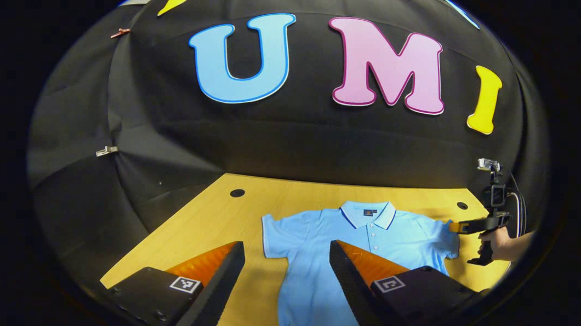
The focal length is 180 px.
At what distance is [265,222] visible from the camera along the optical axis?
43.8cm

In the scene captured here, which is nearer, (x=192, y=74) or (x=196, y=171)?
(x=192, y=74)

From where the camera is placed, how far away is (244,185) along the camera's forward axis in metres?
0.63

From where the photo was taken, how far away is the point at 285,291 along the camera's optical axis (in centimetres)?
24.3

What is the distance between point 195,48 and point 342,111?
0.50 m

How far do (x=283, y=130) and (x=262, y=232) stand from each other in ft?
1.09

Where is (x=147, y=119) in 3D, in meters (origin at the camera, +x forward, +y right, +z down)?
(0.507, -0.572, -0.202)

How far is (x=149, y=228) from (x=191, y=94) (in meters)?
0.69

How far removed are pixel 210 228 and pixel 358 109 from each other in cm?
54.3

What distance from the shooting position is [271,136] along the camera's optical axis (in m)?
0.54

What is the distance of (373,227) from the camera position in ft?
1.29

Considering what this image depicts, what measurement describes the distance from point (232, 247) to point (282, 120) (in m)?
0.43

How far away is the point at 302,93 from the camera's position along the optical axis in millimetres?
427

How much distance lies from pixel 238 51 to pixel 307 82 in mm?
220

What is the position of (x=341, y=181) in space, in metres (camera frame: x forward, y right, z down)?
(0.603, 0.181, 0.076)

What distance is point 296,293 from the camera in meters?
0.24

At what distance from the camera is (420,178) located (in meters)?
0.51

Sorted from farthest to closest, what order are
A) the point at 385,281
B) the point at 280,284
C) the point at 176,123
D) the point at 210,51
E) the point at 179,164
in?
1. the point at 179,164
2. the point at 176,123
3. the point at 210,51
4. the point at 280,284
5. the point at 385,281

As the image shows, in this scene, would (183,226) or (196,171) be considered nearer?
(183,226)

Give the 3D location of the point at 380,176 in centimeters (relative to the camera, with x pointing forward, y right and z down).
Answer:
(54.9, 31.2, 5.2)

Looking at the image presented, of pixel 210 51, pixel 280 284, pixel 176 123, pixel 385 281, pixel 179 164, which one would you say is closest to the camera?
pixel 385 281

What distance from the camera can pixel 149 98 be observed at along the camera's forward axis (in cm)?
47.7
